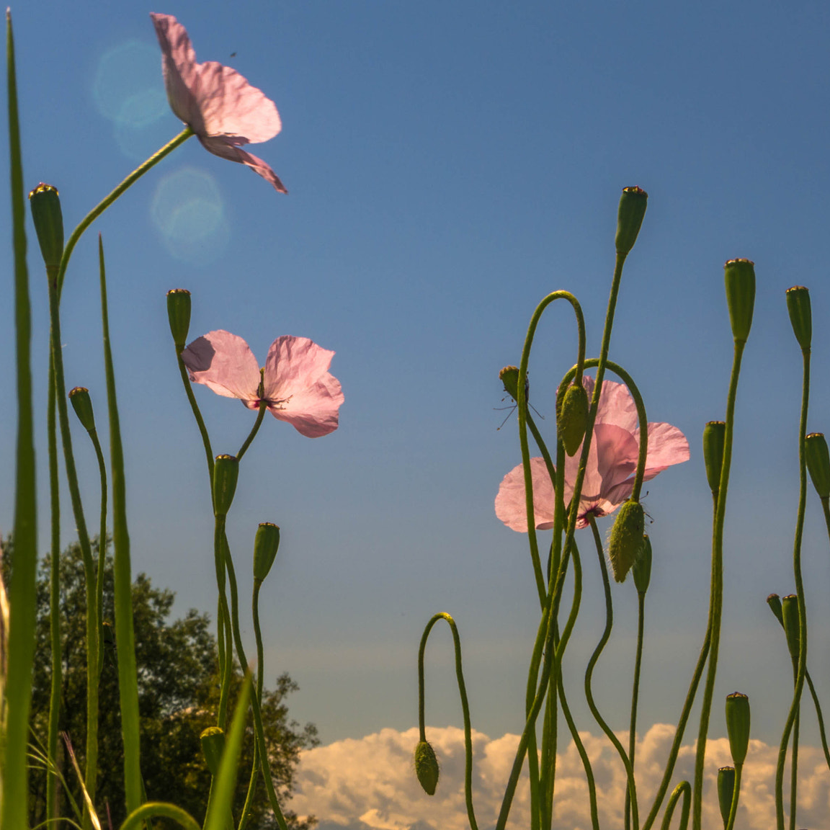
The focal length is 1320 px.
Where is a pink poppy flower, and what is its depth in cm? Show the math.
Location: (599, 465)
Edges: (500, 520), (669, 424)
Apparent span = sqrt((669 - 500)^2 + (520 - 424)^2) = 194 px
True span: about 5.3 cm
Depth = focal length * true span / apparent span = 1320 * 5.3 / 194 = 36.1 cm
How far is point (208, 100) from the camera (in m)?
0.26
